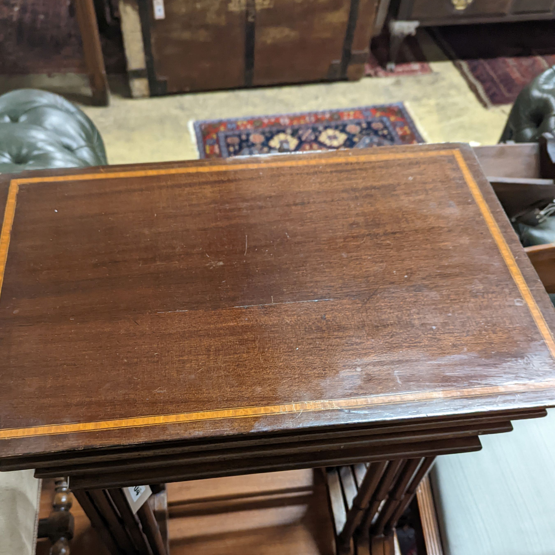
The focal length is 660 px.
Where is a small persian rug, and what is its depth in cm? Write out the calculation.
Position in the image: (306, 131)
Edge pixels: (196, 139), (413, 125)
Size in the image = sqrt((413 - 196)^2 + (139 - 125)^2) = 217 px
Actual size: about 52.2 cm
Depth = focal length * actual size / size in the image = 660 * 52.2 / 217 = 158.8 cm
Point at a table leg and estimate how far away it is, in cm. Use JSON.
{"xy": [135, 549], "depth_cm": 83.2}
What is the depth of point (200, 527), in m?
0.938
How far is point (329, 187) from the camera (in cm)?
69.5
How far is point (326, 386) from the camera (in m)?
0.570
